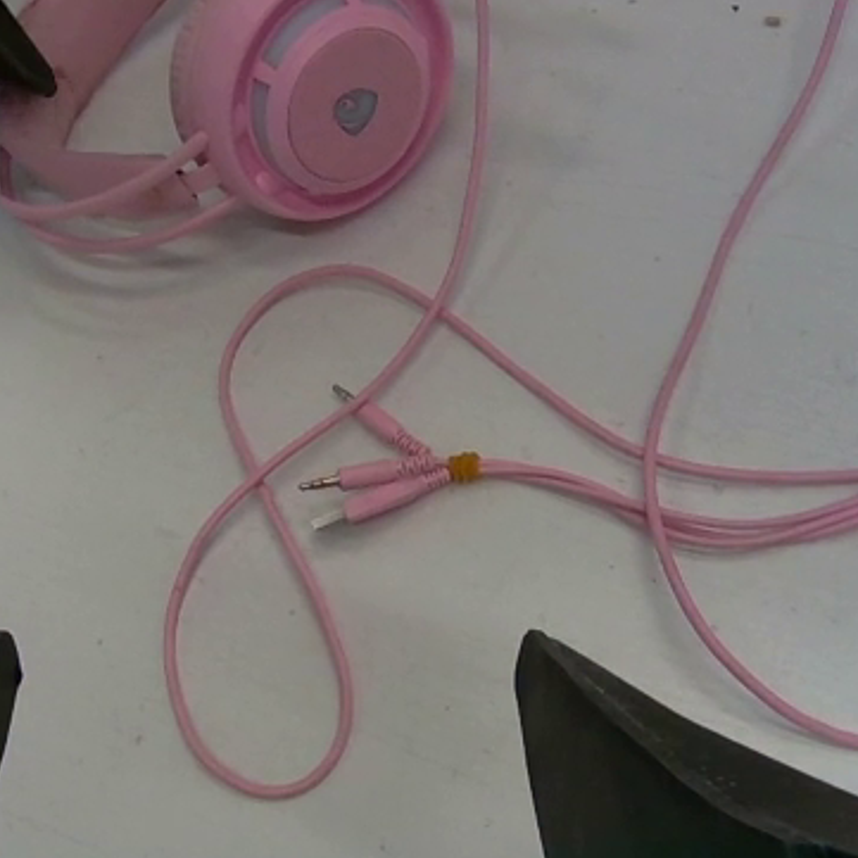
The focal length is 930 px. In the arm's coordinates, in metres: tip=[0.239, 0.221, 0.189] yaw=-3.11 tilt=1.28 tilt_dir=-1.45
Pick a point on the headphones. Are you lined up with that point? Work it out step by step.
Headphones: pixel (310, 77)
Going straight down, the gripper lands at: (431, 795)
Gap right in the image ≈ -0.018 m
Gap up in the image ≈ 0.227 m
Image right, in the arm's axes = (cos(yaw), sin(yaw)) = (cos(-3.11), sin(-3.11)) = (-1.000, -0.032)
Image up, in the arm's axes = (-sin(yaw), cos(yaw)) = (0.032, -1.000)
Move = gap right · image right + gap up · image up = -0.018 · (-1.000, -0.032) + 0.227 · (0.032, -1.000) = (0.025, -0.226) m
Goal = tip + move = (0.239, 0.221) + (0.025, -0.226) = (0.264, -0.005) m
Distance to move = √(0.025² + (-0.226)²) = 0.227 m
Lined up (within 0.02 m)? 0.227 ≥ 0.02, so no
